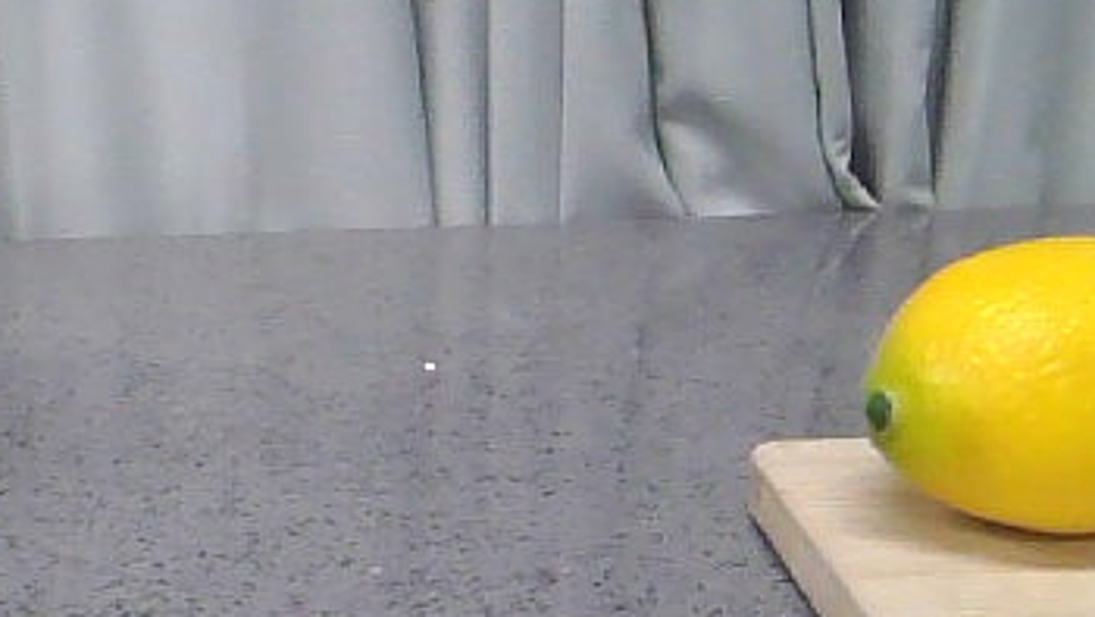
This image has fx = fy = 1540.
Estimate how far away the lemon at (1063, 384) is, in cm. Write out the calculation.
Physical span ≈ 6.4 cm
Opposite edges: (1063, 239), (1063, 530)
Apparent span = 530 - 239 = 291 px
Distance from the camera = focal length * physical span / apparent span = 1540 * 6.4 / 291 = 33.9 cm
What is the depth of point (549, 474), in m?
0.431
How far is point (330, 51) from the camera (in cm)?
69.1
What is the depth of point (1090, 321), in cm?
31.5
